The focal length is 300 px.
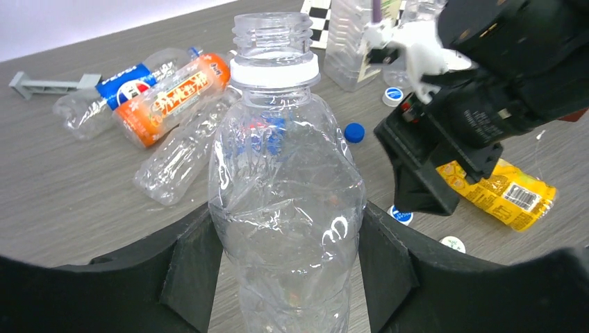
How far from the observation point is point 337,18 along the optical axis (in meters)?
0.430

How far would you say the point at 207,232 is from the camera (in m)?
0.114

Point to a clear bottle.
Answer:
(285, 173)

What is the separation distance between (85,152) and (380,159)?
0.435 metres

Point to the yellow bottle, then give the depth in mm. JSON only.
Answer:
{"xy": [500, 194], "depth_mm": 354}

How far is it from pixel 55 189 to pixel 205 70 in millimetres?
264

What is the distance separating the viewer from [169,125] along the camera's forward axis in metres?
0.427

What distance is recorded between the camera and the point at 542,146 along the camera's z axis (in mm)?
460

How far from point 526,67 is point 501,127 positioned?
52mm

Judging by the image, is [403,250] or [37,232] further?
[37,232]

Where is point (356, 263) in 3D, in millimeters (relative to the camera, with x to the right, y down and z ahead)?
(75, 117, 364)

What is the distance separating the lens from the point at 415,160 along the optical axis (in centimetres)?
24.7

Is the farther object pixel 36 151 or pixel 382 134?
pixel 36 151

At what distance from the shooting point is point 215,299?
0.341 m

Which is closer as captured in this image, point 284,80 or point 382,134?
point 284,80

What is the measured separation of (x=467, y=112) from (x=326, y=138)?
6.36 inches

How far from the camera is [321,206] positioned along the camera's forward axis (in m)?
0.109

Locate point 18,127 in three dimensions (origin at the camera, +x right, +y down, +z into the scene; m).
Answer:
(-0.425, -0.061, 0.458)

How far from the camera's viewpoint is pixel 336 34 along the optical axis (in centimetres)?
45.1
